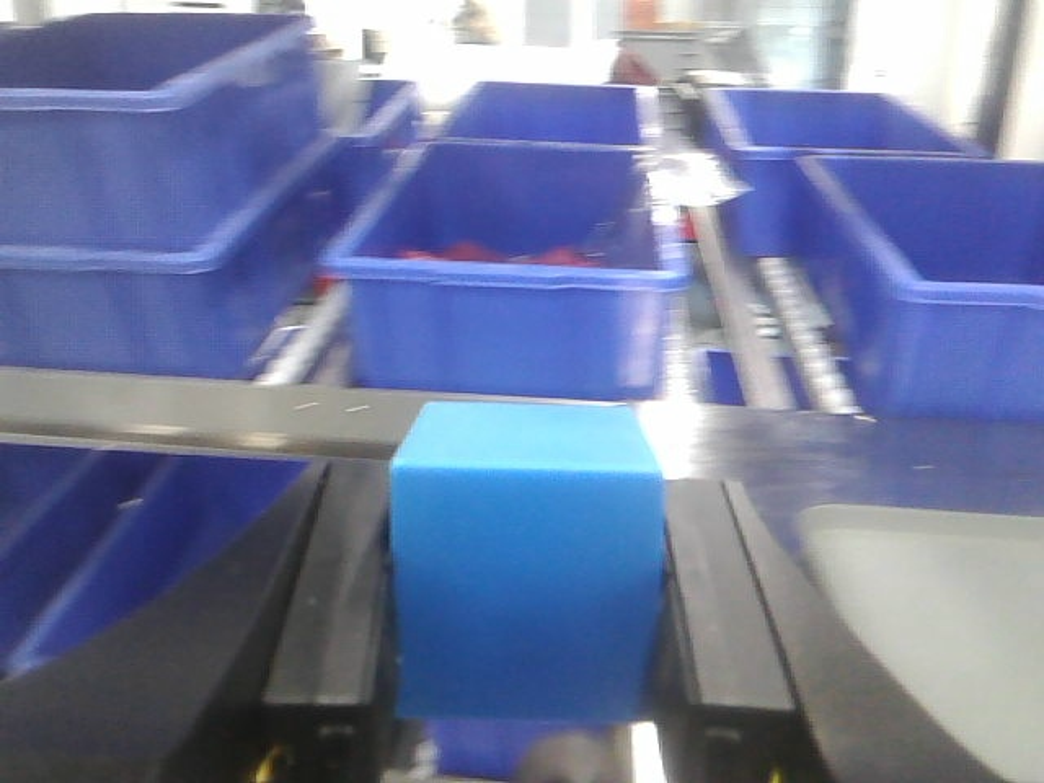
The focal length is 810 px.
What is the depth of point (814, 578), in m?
0.556
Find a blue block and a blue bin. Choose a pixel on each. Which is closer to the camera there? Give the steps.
Blue block: at (527, 506), depth: about 9.8 cm
Blue bin: at (436, 325), depth: about 79.9 cm
Comparison: 9.8 < 79.9
Answer: blue block
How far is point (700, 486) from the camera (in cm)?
11.2
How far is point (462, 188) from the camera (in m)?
1.197
